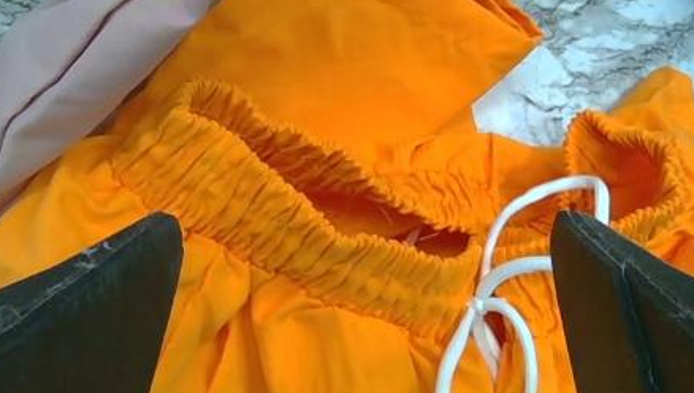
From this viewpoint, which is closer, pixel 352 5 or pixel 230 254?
pixel 230 254

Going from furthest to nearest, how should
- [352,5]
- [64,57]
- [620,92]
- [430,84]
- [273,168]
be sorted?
[620,92], [430,84], [352,5], [273,168], [64,57]

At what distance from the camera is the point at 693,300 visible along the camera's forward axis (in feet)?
0.300

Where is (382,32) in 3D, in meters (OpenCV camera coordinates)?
(0.016, -0.075, 0.308)

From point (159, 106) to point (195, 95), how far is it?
12mm

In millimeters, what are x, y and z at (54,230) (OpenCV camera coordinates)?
(-90, 10, 220)

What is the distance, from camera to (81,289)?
106 millimetres

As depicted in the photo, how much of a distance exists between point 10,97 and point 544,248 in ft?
0.630

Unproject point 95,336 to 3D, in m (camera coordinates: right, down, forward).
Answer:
(-0.039, 0.021, 0.111)

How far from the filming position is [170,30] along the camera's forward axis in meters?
0.180

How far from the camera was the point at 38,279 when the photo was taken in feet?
0.357

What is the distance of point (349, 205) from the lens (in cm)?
27.0

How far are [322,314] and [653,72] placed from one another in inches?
10.76

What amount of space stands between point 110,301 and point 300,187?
14.8 centimetres

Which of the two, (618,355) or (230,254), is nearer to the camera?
(618,355)

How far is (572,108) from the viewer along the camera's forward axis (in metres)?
0.397

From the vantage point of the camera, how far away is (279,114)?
0.304 m

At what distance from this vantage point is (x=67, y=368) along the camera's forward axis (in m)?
0.102

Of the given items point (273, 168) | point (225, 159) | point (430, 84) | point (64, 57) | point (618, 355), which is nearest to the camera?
point (618, 355)

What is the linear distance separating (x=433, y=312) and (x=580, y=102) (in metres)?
0.202

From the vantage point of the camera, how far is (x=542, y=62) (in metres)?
0.399

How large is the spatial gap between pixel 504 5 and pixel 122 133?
0.202 m

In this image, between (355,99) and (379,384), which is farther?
(355,99)
